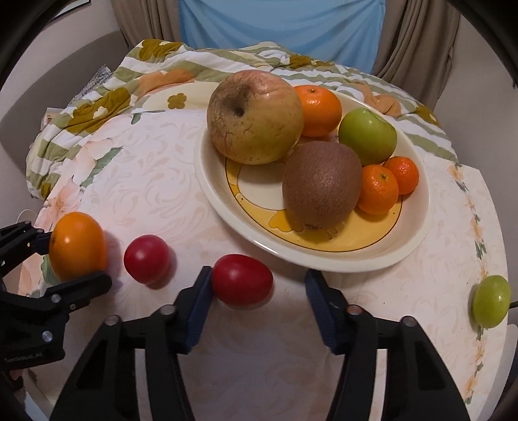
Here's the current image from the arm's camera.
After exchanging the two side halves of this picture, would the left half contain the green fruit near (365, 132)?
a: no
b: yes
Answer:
b
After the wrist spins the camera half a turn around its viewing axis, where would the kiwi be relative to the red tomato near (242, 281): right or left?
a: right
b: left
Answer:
b
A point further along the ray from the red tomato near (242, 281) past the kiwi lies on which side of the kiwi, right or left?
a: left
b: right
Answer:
b
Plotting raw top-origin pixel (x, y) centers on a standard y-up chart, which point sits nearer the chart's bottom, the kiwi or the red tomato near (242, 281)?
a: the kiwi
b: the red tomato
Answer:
a
